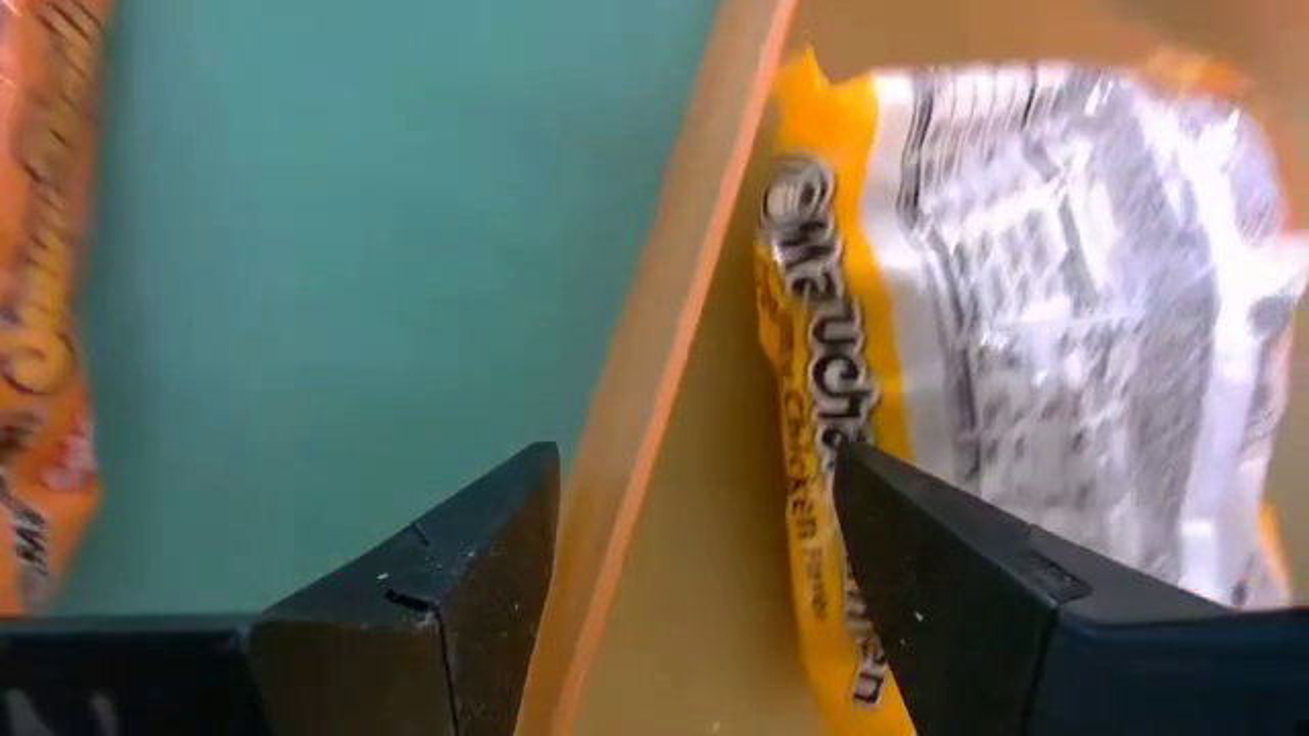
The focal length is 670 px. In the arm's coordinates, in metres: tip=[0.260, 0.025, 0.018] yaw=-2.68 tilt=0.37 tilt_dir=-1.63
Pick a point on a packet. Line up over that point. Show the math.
Packet: at (1029, 268)
Where the gripper would land: (682, 459)
Error right in the picture ~ 0.047 m
Error up in the picture ~ 0.035 m
Picture right, in the arm's axes = (cos(yaw), sin(yaw)) = (cos(-2.68), sin(-2.68)) = (-0.895, -0.445)
Picture up, in the arm's axes = (-sin(yaw), cos(yaw)) = (0.445, -0.895)
Move = error right * picture right + error up * picture up = 0.047 * (-0.895, -0.445) + 0.035 * (0.445, -0.895) = (-0.026, -0.052) m
Target = tip + move = (0.260, 0.025) + (-0.026, -0.052) = (0.234, -0.027) m
Length of the move = sqrt((-0.026)**2 + (-0.052)**2) = 0.058 m
Lined up already (within 0.02 m)? 0.058 >= 0.02, so no
